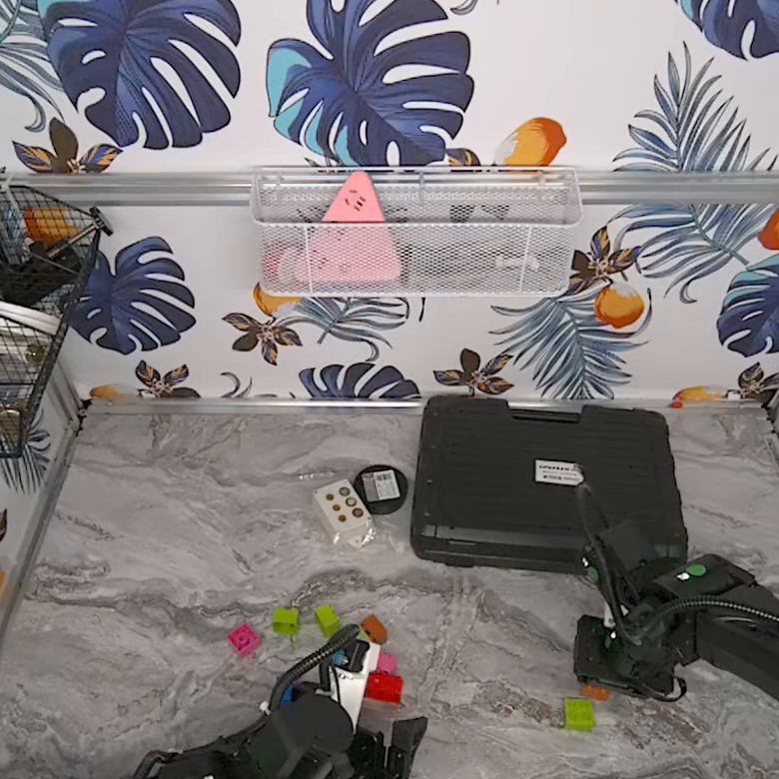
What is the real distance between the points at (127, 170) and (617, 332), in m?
0.741
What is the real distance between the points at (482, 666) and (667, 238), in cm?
64.1
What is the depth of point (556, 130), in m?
0.913
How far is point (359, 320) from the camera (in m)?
1.149
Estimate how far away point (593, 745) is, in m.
0.889
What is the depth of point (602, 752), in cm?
88.7
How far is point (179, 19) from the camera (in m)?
0.814
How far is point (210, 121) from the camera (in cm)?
90.5
